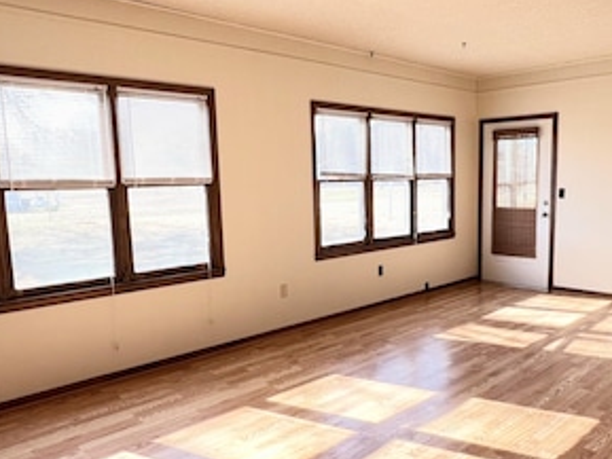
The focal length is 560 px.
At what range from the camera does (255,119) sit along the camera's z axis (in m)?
4.90

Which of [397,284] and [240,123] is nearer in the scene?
[240,123]

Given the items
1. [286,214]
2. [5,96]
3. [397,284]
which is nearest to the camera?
[5,96]

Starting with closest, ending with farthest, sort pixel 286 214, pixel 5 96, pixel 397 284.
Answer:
pixel 5 96, pixel 286 214, pixel 397 284

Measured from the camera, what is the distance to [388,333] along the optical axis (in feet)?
16.5

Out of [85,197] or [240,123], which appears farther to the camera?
[240,123]

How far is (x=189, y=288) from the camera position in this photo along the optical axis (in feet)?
15.0

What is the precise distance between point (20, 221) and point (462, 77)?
513cm

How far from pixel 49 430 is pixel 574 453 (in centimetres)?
292

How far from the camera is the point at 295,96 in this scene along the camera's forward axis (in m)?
5.18

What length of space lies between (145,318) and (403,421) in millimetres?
2116

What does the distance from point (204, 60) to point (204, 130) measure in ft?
1.77

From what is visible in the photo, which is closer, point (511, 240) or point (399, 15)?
point (399, 15)

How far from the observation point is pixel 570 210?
6.18 m

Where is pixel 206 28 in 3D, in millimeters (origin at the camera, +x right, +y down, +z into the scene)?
(-742, -1558, 4545)

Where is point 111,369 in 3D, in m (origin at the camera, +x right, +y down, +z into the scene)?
(-1.36, 1.01, 4.18)

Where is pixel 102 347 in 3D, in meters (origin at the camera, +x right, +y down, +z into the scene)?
(-1.40, 0.84, 4.13)

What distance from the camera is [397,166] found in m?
6.21

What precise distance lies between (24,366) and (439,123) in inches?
193

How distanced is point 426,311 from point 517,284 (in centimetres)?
176

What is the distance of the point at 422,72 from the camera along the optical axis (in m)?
6.32

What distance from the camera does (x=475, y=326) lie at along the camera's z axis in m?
5.11

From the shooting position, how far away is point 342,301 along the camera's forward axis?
18.8ft
